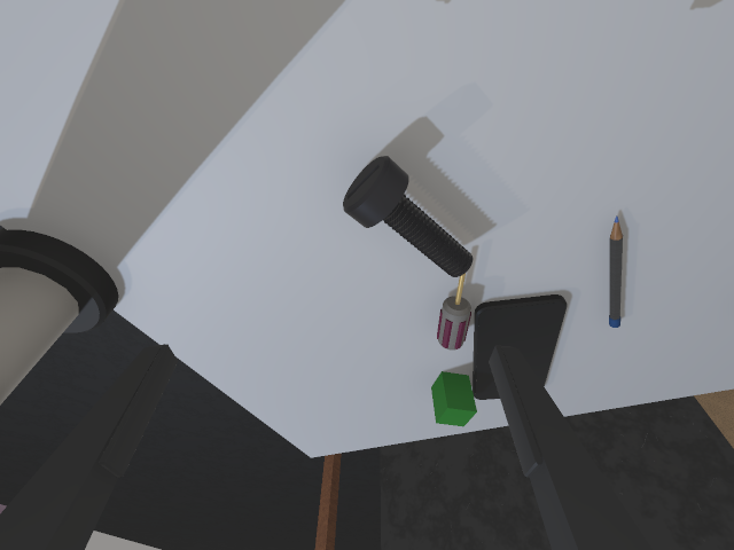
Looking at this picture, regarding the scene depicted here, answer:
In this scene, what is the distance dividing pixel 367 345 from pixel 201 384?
162.7 cm

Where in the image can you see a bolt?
(404,217)

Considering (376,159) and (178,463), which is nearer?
(376,159)

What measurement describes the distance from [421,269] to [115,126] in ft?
0.675

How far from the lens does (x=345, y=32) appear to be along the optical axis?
0.159m

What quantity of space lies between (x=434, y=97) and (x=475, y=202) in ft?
0.225

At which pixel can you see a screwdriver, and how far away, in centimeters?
(454, 320), 25.7 centimeters

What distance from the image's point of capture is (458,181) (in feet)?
0.678

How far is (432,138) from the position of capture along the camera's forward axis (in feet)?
0.623

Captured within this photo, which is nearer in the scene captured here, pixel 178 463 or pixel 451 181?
pixel 451 181

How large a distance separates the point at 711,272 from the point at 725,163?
3.68 inches

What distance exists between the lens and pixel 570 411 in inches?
15.25

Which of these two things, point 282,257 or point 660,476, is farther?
point 660,476

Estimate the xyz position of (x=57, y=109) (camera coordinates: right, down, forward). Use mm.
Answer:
(-166, -89, 184)

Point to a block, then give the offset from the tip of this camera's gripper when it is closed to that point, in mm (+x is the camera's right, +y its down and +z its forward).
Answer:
[453, 399], offset (91, 91, 211)

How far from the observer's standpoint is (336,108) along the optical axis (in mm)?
181

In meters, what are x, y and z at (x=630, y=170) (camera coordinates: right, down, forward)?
(0.154, -0.061, 0.200)

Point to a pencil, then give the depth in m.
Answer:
(615, 274), 0.243 m

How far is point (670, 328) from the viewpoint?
290 mm

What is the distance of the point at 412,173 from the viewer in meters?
0.204

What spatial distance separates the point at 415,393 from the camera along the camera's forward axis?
14.48 inches

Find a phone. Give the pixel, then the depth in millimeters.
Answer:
[517, 330], 284 millimeters
